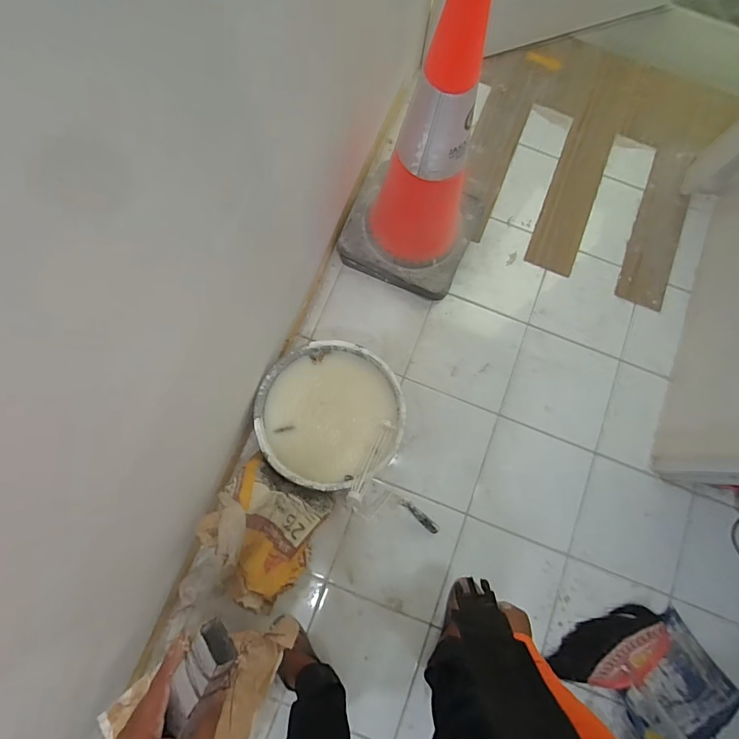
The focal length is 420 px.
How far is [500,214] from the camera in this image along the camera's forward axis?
4.857ft

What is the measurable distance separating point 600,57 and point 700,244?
879mm

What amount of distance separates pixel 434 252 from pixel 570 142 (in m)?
0.786

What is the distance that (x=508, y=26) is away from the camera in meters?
2.217

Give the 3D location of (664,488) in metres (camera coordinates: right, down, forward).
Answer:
(0.854, 0.345, 1.229)

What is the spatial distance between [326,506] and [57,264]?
82.4 cm

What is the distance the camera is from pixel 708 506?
1.218m

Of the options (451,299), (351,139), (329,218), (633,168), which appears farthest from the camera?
(633,168)

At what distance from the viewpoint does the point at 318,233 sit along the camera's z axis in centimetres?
119.1

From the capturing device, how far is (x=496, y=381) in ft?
4.320

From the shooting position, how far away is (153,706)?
1.278 ft

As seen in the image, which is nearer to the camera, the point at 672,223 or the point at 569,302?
the point at 569,302

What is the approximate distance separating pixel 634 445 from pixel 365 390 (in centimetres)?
82.6

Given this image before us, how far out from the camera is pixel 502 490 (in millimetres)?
1255

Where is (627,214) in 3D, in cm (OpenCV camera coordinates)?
(92.6, -55.6, 152.1)

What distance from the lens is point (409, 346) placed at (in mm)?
1329

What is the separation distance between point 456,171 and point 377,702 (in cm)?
133.7

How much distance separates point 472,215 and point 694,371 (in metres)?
0.854

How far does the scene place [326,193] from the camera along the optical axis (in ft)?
3.737

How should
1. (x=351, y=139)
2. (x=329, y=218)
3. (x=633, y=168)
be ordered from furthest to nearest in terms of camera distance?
(x=633, y=168)
(x=329, y=218)
(x=351, y=139)

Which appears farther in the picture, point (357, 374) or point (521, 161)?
point (521, 161)

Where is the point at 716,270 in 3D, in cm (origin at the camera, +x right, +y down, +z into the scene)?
(123.4, -35.2, 151.0)

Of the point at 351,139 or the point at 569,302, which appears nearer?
the point at 351,139
